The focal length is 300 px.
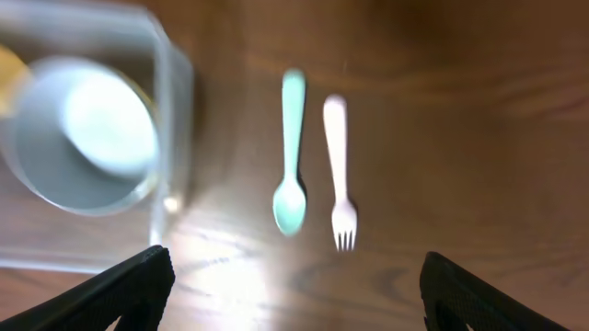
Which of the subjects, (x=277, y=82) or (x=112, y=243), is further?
(x=112, y=243)

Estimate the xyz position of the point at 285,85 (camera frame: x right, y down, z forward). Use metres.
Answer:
(-0.006, -0.077, 0.289)

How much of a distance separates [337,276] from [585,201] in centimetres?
27.6

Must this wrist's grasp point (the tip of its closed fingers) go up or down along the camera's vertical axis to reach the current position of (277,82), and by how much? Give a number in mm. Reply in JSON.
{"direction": "up", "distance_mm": 115}

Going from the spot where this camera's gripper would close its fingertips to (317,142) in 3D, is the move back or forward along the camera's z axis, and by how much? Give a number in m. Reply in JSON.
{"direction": "forward", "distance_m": 0.207}

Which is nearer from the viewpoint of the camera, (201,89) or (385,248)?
(201,89)

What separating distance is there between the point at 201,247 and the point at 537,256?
0.370 m

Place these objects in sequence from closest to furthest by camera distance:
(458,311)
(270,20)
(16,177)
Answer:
(458,311)
(270,20)
(16,177)

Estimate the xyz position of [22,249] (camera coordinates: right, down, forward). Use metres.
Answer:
(-0.290, 0.092, 0.318)

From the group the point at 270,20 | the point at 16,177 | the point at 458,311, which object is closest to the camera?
the point at 458,311

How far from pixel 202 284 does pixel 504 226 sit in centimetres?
33.6

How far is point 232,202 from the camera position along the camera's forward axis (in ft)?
1.022

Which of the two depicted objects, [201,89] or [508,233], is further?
[508,233]

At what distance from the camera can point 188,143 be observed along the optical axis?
0.300 meters

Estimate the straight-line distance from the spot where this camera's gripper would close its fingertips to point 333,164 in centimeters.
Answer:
21.4

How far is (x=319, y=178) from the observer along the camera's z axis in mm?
308

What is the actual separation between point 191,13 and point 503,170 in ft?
1.148

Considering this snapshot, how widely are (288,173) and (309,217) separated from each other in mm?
54

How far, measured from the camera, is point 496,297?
65 mm

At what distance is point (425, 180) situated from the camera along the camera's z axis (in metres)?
0.310

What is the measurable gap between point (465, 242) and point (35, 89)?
0.441m

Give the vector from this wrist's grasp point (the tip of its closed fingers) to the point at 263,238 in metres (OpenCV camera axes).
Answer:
(-0.030, 0.045, 0.224)

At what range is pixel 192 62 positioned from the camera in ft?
0.942

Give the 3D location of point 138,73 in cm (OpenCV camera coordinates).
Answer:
(-14.9, -8.9, 28.8)

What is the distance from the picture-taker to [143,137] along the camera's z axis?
297 mm

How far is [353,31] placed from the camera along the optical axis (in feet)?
0.932

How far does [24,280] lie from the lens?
325 mm
